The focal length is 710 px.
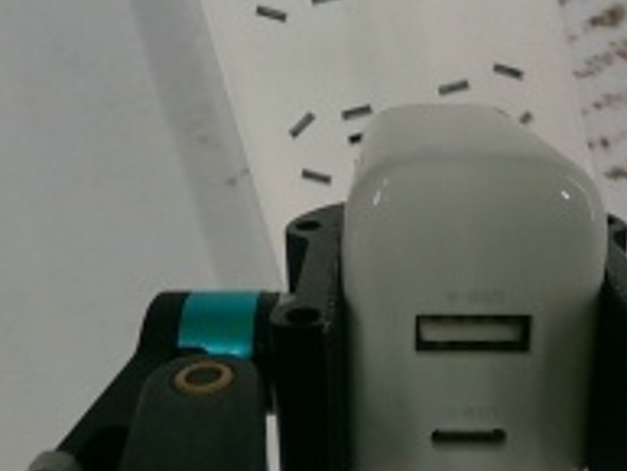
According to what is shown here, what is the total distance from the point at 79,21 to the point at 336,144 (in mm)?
86

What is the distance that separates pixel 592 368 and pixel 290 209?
11.0cm

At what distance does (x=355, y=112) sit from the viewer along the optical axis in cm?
17.8

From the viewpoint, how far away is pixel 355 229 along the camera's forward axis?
0.082 m

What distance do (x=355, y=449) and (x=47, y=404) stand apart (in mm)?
171

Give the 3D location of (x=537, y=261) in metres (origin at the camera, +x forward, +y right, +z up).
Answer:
(0.080, 0.026, -0.003)

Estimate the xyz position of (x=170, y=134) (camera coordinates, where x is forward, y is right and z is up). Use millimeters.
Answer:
(212, -41, 30)

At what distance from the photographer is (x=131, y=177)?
0.215 m

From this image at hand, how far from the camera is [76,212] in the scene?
219 millimetres

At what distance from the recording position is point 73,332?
0.227m

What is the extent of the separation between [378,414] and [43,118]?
0.535ft

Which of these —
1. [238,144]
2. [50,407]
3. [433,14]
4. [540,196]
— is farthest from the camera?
[50,407]

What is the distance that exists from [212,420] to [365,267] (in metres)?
0.026

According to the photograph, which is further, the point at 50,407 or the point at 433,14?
the point at 50,407

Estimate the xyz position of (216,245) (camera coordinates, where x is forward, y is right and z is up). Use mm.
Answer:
(218, -29, -3)

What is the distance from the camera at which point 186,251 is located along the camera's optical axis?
219 mm

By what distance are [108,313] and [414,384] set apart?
0.159m

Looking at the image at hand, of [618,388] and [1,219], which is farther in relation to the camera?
[1,219]

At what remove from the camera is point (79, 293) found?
0.224m

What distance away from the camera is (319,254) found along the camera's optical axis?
0.309 ft

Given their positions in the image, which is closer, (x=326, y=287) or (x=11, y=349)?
(x=326, y=287)

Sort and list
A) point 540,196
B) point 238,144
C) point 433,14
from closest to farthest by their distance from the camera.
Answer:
point 540,196, point 433,14, point 238,144

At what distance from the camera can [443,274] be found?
3.18 inches
